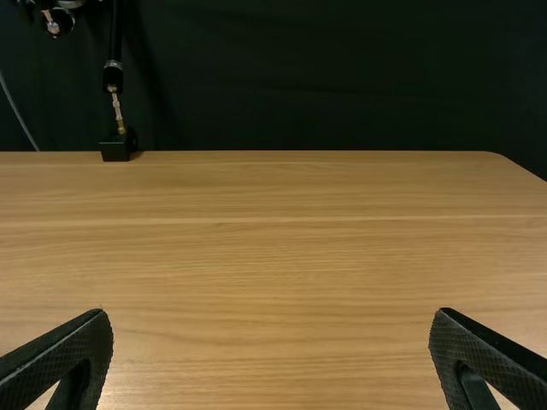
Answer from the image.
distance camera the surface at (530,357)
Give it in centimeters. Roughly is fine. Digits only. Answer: 6
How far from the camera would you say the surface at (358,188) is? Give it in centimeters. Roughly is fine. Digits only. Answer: 49
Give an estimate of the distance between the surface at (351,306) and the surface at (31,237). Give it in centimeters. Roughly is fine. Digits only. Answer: 37
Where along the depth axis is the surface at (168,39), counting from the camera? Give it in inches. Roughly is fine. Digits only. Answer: 24
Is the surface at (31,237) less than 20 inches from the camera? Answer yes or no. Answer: yes
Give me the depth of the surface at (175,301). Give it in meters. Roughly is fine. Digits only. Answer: 0.30
